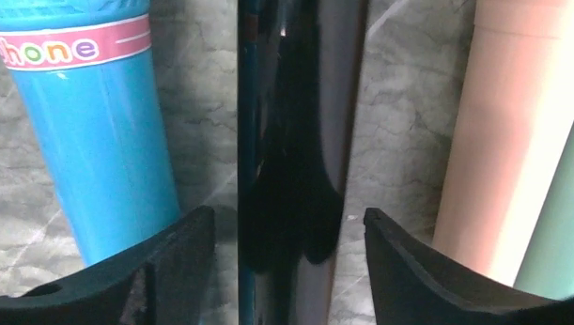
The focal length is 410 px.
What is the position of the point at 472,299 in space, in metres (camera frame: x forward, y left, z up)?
(0.066, -0.031, -0.023)

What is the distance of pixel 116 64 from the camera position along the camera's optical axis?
0.334 ft

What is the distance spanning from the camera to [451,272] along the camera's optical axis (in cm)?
8.3

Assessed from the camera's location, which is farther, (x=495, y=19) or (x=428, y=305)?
(x=495, y=19)

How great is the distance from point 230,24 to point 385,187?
0.085 metres

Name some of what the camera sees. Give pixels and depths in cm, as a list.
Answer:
- black microphone (301, 128): 12.5 cm
- blue microphone (86, 82): 10.1 cm

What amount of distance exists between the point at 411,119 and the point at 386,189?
3.0 centimetres

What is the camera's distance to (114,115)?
4.20 inches

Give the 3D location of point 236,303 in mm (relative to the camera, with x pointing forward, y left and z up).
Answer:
(179, 22, -62)

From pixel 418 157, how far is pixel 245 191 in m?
0.069

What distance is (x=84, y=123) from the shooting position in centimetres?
10.5

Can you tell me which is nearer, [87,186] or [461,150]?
[87,186]

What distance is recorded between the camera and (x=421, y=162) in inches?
6.30

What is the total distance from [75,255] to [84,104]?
3.31 inches

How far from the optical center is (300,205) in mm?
136

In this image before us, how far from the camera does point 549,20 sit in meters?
0.106

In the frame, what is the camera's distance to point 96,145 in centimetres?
10.8

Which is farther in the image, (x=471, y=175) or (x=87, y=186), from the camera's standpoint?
(x=471, y=175)
